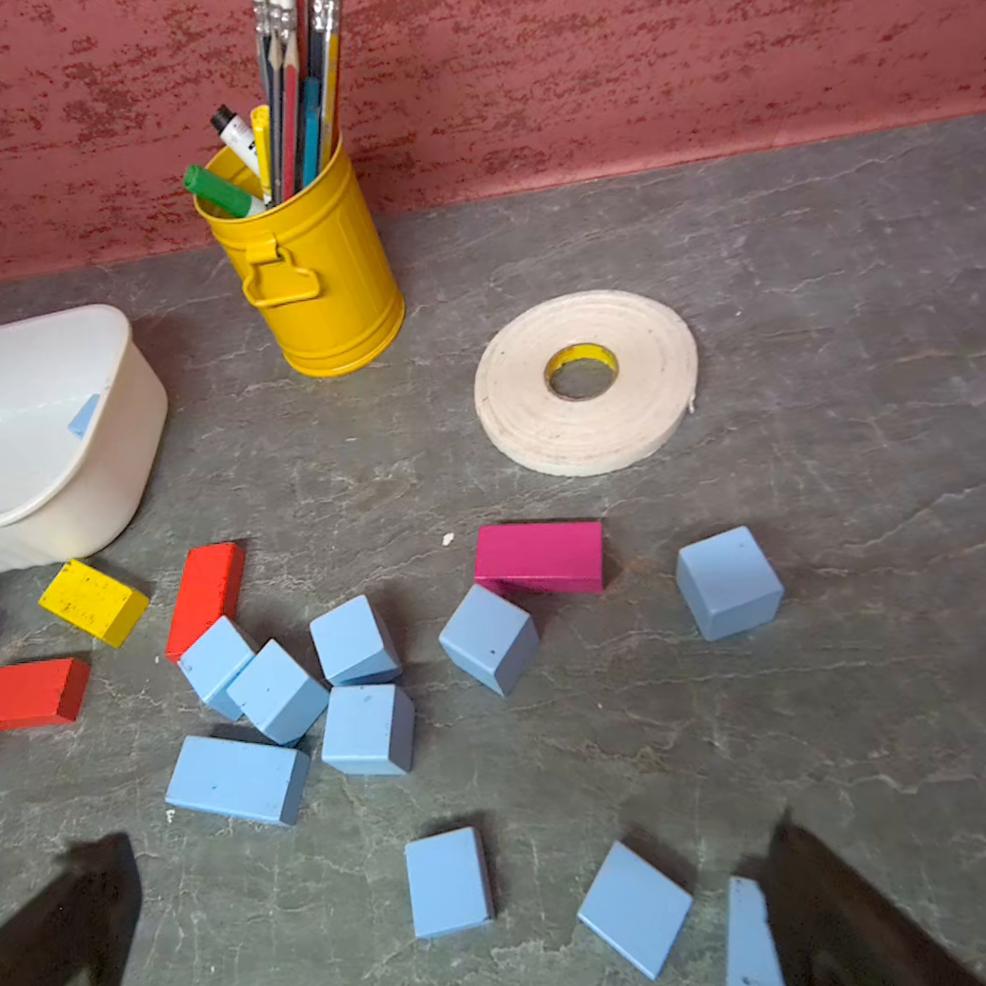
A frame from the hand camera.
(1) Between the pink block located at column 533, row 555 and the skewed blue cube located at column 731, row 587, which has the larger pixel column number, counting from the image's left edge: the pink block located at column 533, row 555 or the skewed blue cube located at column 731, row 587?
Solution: the skewed blue cube
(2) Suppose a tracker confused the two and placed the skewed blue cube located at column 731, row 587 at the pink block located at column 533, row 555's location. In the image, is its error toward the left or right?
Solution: left
